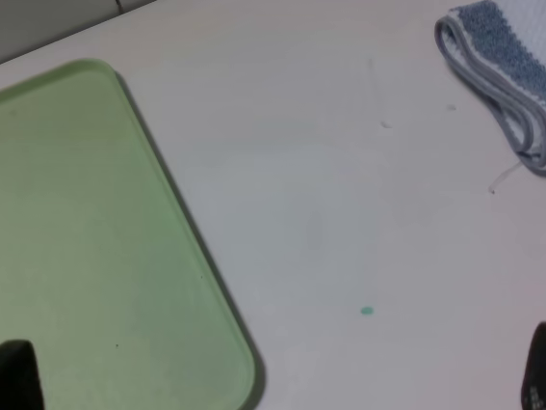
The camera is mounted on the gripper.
State the lateral offset of the towel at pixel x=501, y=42 with respect to the gripper tips.
1. 19.7 cm left 2. 19.7 cm right
2
distance from camera to the towel?
1. 48.2 cm 2. 86.1 cm
1
As the gripper's camera sees it, which way, up or down, to aim at the towel?
1. down 2. up
2
